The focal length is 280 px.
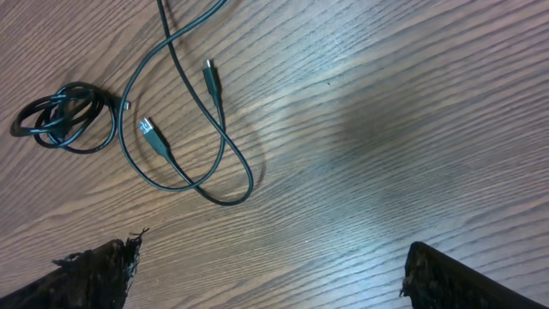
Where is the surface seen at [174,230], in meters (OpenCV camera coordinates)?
(-0.108, 0.086, 0.308)

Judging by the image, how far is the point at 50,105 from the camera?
27.7cm

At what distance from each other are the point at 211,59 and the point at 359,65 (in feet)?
0.418

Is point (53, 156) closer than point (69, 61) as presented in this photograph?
No

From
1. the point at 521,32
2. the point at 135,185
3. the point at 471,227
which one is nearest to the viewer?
the point at 521,32

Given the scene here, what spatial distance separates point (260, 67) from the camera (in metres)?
0.238

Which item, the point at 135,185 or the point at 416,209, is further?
the point at 135,185

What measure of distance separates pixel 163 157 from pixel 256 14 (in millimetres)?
165

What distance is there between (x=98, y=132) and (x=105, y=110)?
0.028 metres

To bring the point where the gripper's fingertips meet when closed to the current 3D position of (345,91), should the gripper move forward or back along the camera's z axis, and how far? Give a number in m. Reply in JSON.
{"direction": "forward", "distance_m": 0.132}

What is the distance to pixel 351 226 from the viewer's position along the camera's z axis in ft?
0.837

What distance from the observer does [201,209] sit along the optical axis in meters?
0.292

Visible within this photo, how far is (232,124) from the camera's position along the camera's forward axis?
25.9 cm

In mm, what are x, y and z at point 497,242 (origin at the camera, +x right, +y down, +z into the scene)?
(186, 74, 227)

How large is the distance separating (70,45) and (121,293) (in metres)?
0.292

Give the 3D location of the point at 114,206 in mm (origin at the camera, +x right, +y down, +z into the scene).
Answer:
(-183, 62, 321)

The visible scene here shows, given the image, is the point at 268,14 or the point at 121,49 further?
the point at 121,49

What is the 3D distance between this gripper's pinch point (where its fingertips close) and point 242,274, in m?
0.229

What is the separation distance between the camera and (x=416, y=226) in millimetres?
240

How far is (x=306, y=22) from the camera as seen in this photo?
22.0 cm

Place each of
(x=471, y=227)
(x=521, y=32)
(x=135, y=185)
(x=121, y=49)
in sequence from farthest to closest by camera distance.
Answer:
(x=135, y=185) > (x=121, y=49) > (x=471, y=227) > (x=521, y=32)

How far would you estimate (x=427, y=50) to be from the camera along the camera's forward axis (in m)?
0.205

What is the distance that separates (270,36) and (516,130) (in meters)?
0.200

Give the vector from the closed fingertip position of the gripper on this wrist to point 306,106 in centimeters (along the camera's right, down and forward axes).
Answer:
(3.0, -7.4, 14.3)

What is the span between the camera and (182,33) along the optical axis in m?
0.223

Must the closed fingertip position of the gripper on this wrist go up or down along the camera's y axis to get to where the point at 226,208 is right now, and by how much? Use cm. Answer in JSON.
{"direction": "down", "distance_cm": 2.1}

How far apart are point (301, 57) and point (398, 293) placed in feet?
0.764
